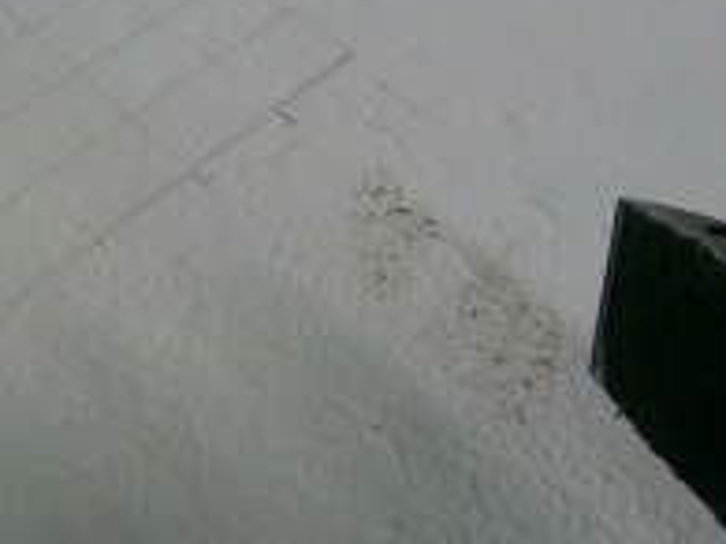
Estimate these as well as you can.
Q1. Not the pixel distance, the real one: how far is the point at (x=444, y=91) from the point at (x=143, y=445)?
A1. 3.8 inches

Q2. Estimate how far from the lens the point at (x=698, y=285) is.
A2. 3.5 inches

Q3. When you look at this picture and think about how far things are from the camera, which would you say is nearer, the point at (x=444, y=91) or the point at (x=333, y=374)?
A3. the point at (x=333, y=374)

Q4. i need the depth for the point at (x=143, y=445)
A4. 5.1 inches

Q5. What's the camera's distance to the point at (x=217, y=359)?
A5. 5.4 inches

Q6. Distance between the point at (x=403, y=352) and the point at (x=698, y=285) please
A6. 2.4 inches

Q7. Is the point at (x=571, y=236) more distant from the camera than 10 inches?
A7. no

